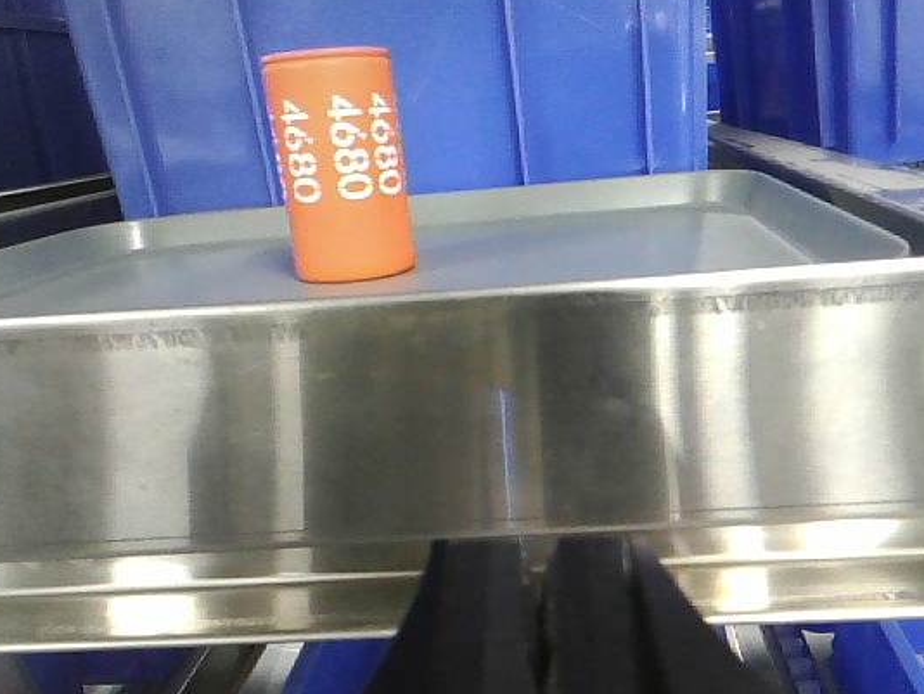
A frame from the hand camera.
For alignment with the orange capacitor @ (336, 161), what lateral step should the arm take?
(a) right by 68 millimetres (b) left by 68 millimetres
b

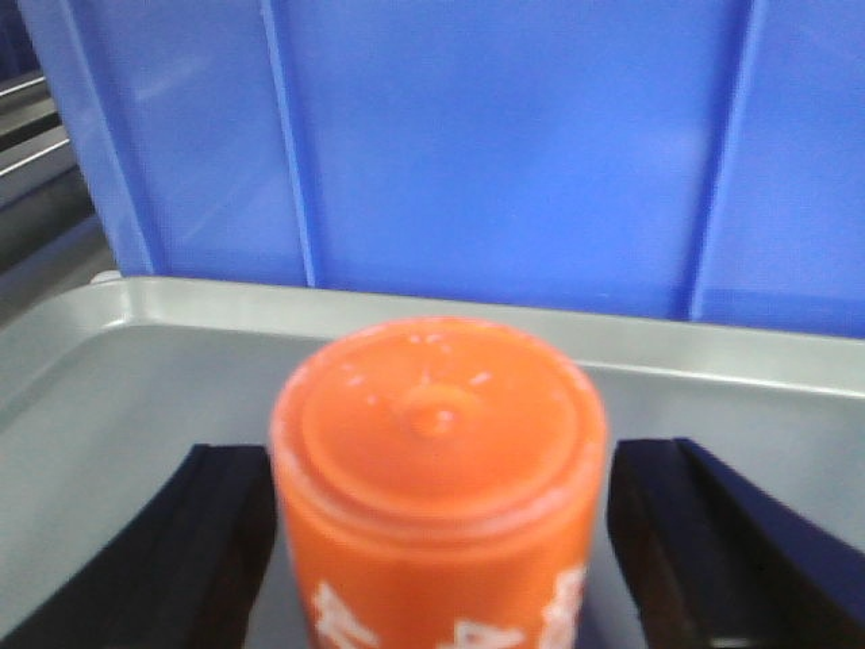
For alignment with the shallow silver tray @ (164, 352), what lateral step should the arm take?
(a) left by 99 millimetres (b) right by 99 millimetres
a

